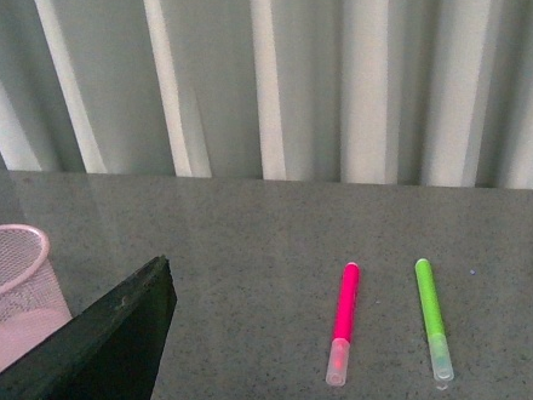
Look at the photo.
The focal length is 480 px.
[request] The green marker sits on which side of the fingers, left or right? Tell me briefly.
[reply] Right, judging by the image.
[request] How far past the fingertips, in the pointing direction, is the green marker? Answer in a sentence.
[reply] The green marker is 0.221 meters ahead.
[request] distance from fingertips to the pink pen? Answer in a sentence.
[reply] The fingertips are 0.358 meters from the pink pen.
